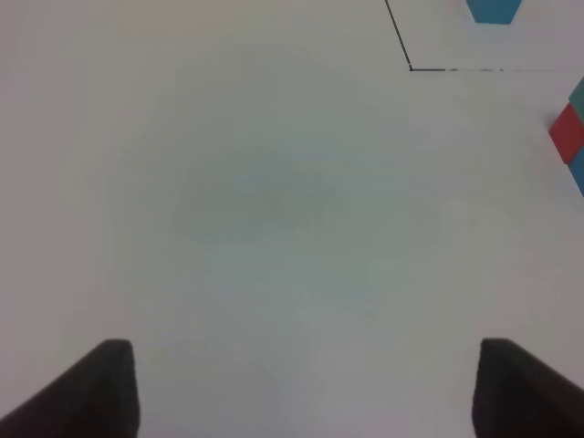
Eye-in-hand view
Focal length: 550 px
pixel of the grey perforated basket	no grey perforated basket in view
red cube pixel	(568, 131)
